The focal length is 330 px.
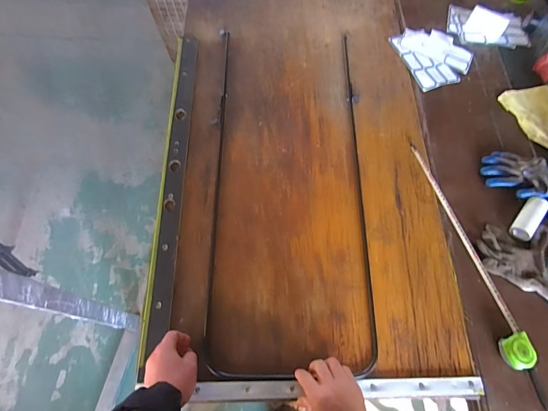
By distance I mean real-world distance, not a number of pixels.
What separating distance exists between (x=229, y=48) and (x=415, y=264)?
74.6 cm

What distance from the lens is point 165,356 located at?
0.55m

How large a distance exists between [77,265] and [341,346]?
126.2 cm

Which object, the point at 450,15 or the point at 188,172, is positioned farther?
the point at 450,15

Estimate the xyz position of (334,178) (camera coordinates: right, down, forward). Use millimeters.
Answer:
(144, -63, 787)

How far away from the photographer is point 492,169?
793 millimetres

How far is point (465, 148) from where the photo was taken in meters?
0.83

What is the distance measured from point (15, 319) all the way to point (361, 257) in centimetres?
147.7

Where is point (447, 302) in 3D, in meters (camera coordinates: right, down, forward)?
(0.355, 0.199, 0.680)

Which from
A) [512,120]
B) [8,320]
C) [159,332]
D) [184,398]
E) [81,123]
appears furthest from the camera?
[81,123]

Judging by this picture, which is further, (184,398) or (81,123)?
(81,123)

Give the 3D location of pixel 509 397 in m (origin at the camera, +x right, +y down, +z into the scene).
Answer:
(0.444, 0.363, 0.625)

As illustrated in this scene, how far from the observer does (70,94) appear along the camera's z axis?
70.52 inches

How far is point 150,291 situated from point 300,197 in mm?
381

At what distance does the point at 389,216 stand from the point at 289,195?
9.11 inches

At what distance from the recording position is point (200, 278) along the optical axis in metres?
0.68

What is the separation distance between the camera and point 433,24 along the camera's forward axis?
3.285 ft

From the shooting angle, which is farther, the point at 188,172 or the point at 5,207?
the point at 5,207

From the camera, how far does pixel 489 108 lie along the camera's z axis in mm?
887

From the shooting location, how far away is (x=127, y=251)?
57.56 inches

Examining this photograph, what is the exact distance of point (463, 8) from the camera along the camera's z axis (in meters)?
1.03

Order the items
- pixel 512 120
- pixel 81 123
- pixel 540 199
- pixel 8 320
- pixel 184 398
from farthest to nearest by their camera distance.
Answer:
pixel 81 123 → pixel 8 320 → pixel 512 120 → pixel 540 199 → pixel 184 398

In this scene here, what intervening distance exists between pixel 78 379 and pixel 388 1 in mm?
1739
